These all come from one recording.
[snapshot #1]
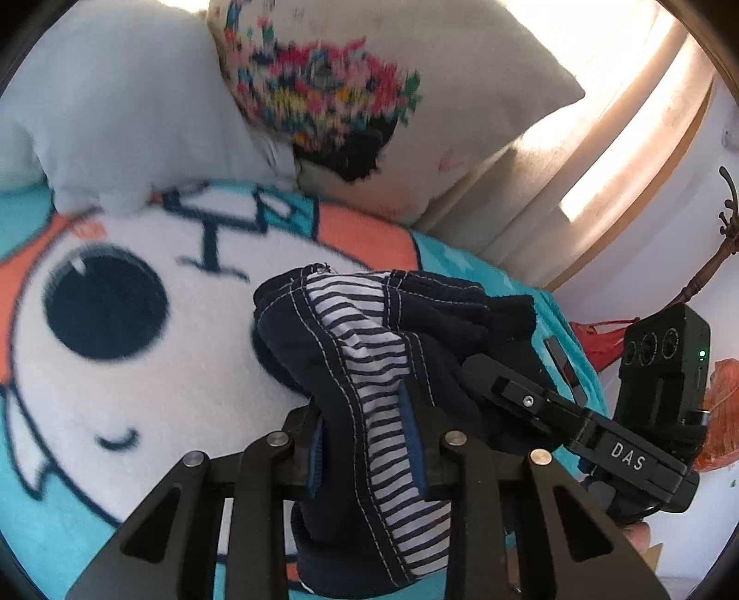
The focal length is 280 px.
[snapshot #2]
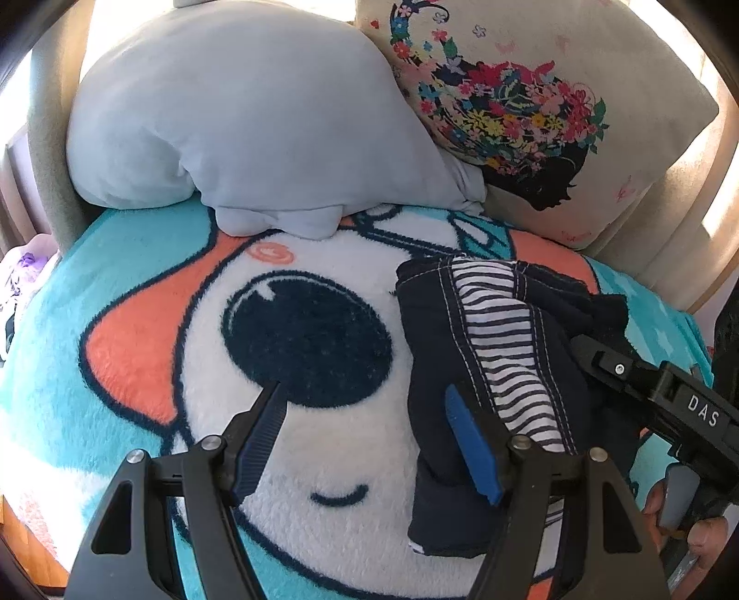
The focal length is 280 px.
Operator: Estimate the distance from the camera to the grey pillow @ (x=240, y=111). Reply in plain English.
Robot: The camera is separated from the grey pillow @ (x=240, y=111) by 13.6 cm.
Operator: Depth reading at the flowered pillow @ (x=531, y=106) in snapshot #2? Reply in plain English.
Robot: The scene depth at the flowered pillow @ (x=531, y=106) in snapshot #2 is 14.4 cm.
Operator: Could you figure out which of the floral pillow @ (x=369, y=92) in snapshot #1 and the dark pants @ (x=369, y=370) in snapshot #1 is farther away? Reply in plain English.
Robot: Between the floral pillow @ (x=369, y=92) in snapshot #1 and the dark pants @ (x=369, y=370) in snapshot #1, the one lying at greater depth is the floral pillow.
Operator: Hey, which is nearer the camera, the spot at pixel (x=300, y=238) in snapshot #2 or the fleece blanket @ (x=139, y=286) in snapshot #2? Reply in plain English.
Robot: Of the spot at pixel (x=300, y=238) in snapshot #2 and the fleece blanket @ (x=139, y=286) in snapshot #2, the shallower in depth is the fleece blanket @ (x=139, y=286) in snapshot #2.
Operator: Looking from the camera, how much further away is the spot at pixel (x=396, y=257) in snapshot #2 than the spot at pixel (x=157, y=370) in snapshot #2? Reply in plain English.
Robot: The spot at pixel (x=396, y=257) in snapshot #2 is more remote from the camera than the spot at pixel (x=157, y=370) in snapshot #2 by 9.0 cm.
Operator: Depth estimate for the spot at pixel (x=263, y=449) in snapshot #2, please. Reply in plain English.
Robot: The distance from the camera to the spot at pixel (x=263, y=449) in snapshot #2 is 8.4 cm.
